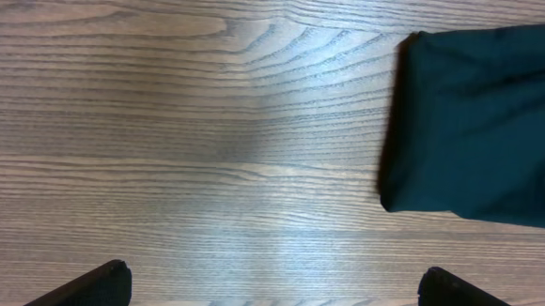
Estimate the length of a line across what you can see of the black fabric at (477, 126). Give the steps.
Actual size ≈ 18.9 cm
Endpoints: (477, 31), (477, 219)
Size in pixels = 219 - 31 = 188 px
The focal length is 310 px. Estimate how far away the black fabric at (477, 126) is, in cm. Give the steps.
Depth = focal length * actual size / size in pixels = 310 * 18.9 / 188 = 31.2 cm
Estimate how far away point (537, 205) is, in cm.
32.5
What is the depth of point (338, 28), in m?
0.256
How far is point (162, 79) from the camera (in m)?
0.257
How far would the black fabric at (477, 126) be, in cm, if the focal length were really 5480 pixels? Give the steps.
Depth = focal length * actual size / size in pixels = 5480 * 18.9 / 188 = 550.9 cm
